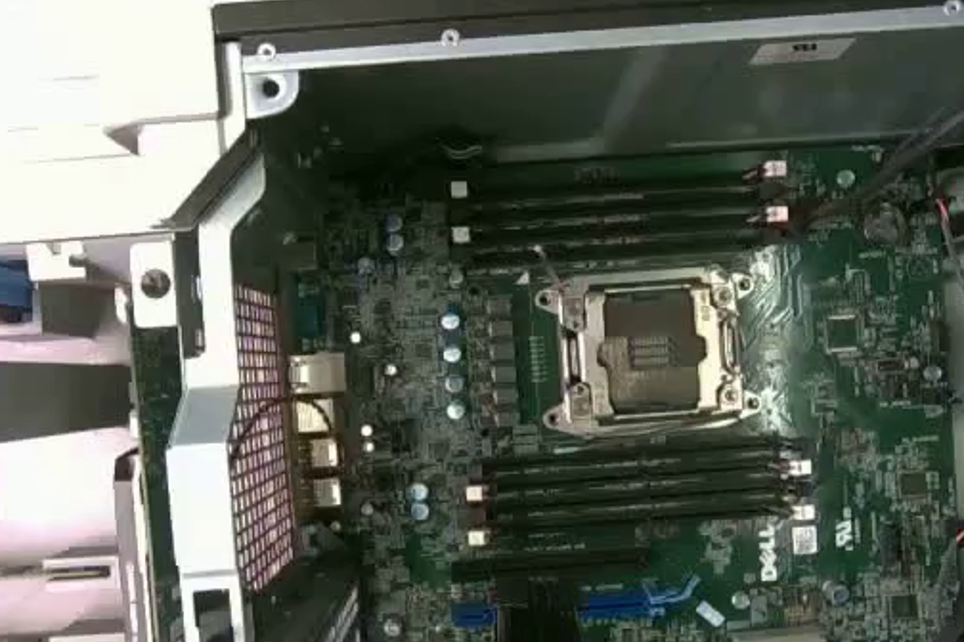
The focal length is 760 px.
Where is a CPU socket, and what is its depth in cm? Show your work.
Position in the image: (647, 337)
Edges: (561, 356), (736, 345)
Size in the image = sqrt((736 - 561)^2 + (356 - 345)^2) = 175 px
True size ≈ 8.2 cm
Depth = focal length * true size / size in the image = 760 * 8.2 / 175 = 35.6 cm
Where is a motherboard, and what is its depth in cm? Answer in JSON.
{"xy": [593, 375], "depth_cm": 34.9}
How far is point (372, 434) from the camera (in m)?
0.343
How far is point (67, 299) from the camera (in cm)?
34.3
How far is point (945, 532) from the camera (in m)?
0.356
